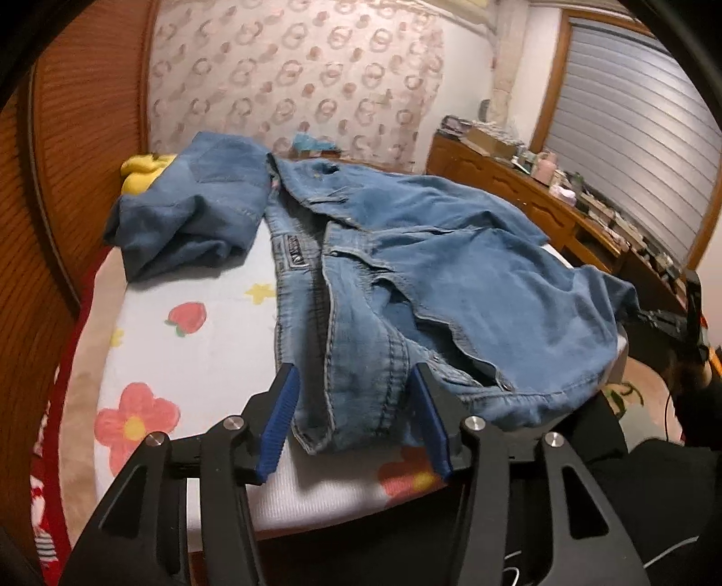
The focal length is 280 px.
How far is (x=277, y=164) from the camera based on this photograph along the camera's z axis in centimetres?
35.7

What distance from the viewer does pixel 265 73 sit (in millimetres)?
1415

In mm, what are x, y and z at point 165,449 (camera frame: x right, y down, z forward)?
(-54, 42, 58)

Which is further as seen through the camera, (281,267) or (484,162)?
(484,162)

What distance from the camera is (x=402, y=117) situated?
6.177 feet

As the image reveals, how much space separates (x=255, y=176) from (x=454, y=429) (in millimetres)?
348

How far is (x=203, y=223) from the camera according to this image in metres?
0.217

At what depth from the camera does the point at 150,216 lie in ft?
0.626

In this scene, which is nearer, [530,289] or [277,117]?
[530,289]

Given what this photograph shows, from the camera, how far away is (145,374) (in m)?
0.149

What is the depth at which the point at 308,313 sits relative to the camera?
0.201 meters

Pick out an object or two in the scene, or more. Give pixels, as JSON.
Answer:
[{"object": "slatted wooden wall", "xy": [71, 148]}]

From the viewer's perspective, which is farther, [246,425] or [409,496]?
[409,496]

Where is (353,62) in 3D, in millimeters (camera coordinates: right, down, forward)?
(-12, -1779, 1521)

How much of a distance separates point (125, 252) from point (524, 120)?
2.453 meters

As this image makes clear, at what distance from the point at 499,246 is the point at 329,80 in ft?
6.669

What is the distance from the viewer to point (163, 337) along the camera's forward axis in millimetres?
175

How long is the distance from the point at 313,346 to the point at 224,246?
5.02 inches
